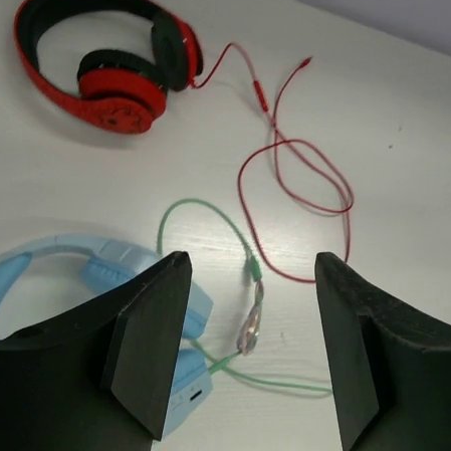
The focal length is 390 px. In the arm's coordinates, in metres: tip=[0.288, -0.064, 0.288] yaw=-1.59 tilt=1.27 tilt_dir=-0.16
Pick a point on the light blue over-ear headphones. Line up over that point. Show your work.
Light blue over-ear headphones: pixel (117, 260)
Where the gripper would land: (151, 321)
Gap right in the picture ≈ -0.042 m
Gap up in the picture ≈ 0.041 m
Picture right, in the arm's axes = (cos(yaw), sin(yaw)) = (cos(-1.59), sin(-1.59)) = (-0.019, -1.000)
Picture up, in the arm's axes = (-sin(yaw), cos(yaw)) = (1.000, -0.019)
Move = gap right × picture right + gap up × picture up = -0.042 × (-0.019, -1.000) + 0.041 × (1.000, -0.019) = (0.042, 0.041) m
Target = tip + move = (0.288, -0.064) + (0.042, 0.041) = (0.330, -0.023) m
Distance to move = √(0.042² + 0.041²) = 0.059 m
Already lined up (within 0.02 m)? 0.059 ≥ 0.02, so no
